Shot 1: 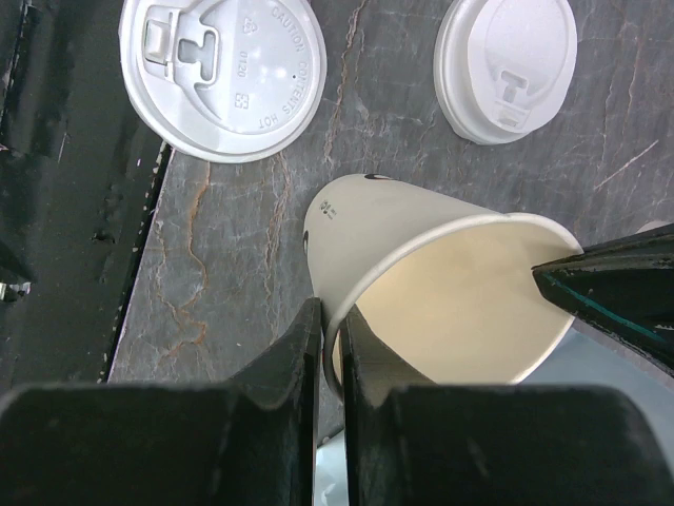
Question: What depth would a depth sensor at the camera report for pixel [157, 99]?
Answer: 7in

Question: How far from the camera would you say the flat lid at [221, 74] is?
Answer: 7in

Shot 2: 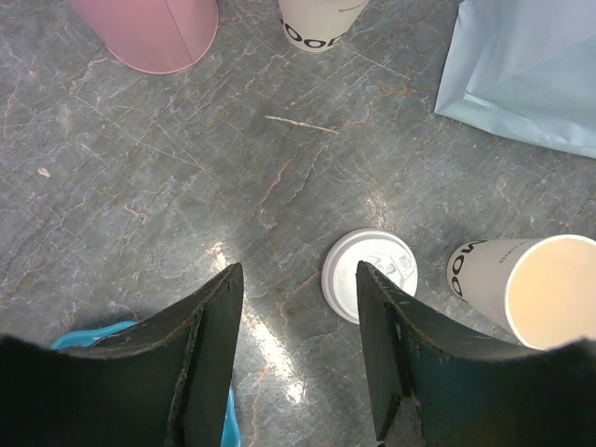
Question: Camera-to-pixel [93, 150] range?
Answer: 13in

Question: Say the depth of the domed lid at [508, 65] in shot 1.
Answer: 9in

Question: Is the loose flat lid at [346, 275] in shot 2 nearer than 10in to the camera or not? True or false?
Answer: false

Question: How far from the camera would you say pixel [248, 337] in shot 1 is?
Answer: 10in

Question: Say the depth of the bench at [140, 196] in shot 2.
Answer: 13in

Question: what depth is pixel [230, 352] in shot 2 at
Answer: 5in

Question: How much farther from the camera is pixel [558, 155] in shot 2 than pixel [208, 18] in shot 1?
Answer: 8in

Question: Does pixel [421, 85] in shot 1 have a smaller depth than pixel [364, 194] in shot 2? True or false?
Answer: true

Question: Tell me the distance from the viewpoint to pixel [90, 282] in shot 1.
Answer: 8in

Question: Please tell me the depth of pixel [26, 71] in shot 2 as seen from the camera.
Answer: 12in

